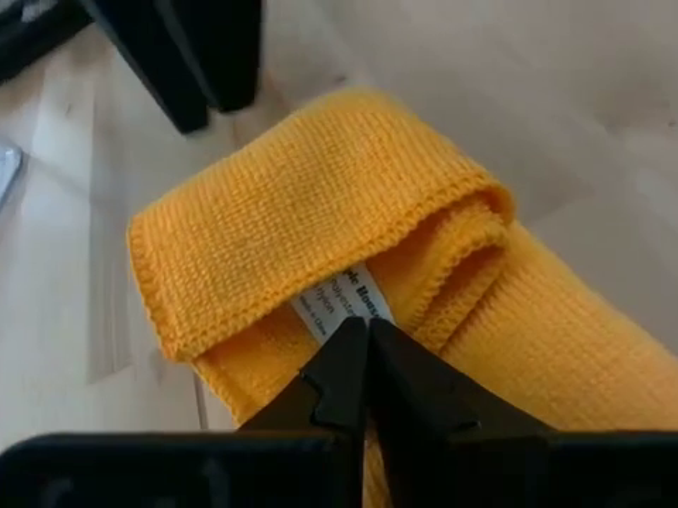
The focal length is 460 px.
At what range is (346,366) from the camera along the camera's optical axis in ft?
0.259

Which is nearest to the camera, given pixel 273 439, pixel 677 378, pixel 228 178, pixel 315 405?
pixel 273 439

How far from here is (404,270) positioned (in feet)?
0.342

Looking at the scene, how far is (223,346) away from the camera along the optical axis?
0.106 metres

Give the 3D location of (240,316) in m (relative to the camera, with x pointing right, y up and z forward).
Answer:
(-0.022, -0.014, 0.100)

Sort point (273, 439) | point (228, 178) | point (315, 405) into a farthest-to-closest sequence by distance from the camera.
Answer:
point (228, 178) > point (315, 405) > point (273, 439)

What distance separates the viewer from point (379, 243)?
0.100 m

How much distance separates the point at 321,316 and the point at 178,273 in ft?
0.115

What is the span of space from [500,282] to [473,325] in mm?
11

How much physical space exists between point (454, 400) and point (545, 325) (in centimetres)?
4.1

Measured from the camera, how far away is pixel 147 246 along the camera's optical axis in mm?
111

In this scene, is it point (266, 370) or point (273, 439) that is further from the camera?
point (266, 370)

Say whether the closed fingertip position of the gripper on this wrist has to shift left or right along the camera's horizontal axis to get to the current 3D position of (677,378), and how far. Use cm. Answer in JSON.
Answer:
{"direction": "right", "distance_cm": 5.8}

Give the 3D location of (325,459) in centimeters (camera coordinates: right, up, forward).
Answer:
(-0.1, -1.6, 3.5)

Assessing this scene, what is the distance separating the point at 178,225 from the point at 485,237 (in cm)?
7.2

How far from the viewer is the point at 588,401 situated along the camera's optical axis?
8.9 centimetres

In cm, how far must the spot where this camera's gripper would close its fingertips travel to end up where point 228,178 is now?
5.3

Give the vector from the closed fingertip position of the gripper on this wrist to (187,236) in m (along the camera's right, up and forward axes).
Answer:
(-0.044, 0.024, 0.000)

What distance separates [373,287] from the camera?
106 mm

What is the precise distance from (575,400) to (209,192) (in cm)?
9.3

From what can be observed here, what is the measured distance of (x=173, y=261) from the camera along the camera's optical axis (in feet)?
0.352

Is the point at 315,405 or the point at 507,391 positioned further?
the point at 507,391

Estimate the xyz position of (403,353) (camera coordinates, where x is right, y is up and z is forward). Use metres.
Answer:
(0.012, -0.018, 0.085)

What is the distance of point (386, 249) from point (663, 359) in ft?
0.191

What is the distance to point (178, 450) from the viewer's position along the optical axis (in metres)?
0.034
